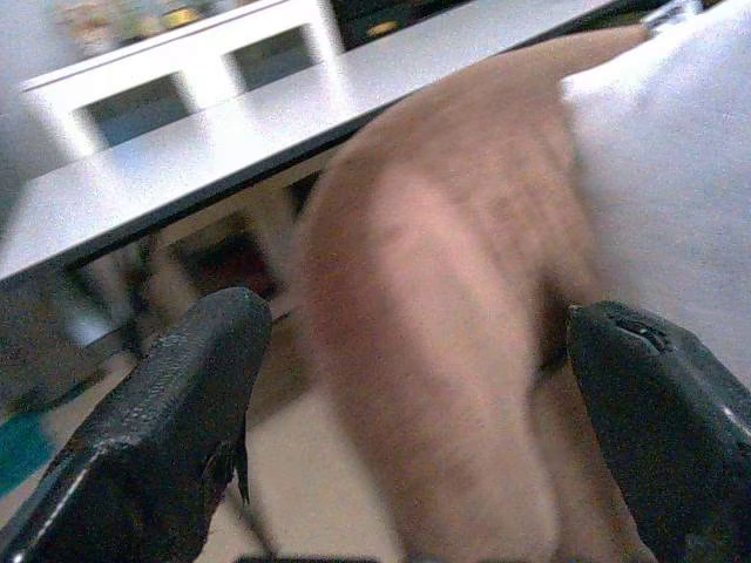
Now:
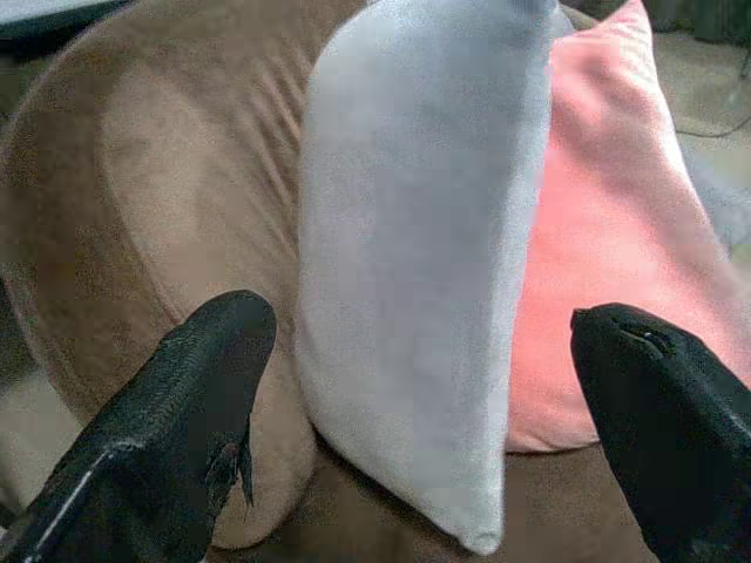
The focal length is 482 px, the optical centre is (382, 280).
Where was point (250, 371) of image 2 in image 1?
on the gripper
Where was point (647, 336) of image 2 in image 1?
on the gripper
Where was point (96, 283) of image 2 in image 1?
[368, 348]
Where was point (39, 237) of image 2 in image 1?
[325, 308]
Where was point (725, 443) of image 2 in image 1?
on the gripper
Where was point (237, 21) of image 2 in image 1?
[469, 116]
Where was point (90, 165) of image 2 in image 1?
[362, 250]
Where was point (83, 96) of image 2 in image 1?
[355, 193]
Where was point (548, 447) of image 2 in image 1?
out of view
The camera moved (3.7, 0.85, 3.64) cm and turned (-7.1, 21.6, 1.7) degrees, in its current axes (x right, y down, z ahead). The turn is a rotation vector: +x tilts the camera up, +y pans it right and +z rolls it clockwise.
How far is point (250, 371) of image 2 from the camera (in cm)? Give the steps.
Match in image 1: it moves with the camera, so can't triangulate
Depth ≈ 8.8 cm
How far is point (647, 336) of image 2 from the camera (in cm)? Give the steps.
Match in image 1: it moves with the camera, so can't triangulate
Depth ≈ 7.8 cm
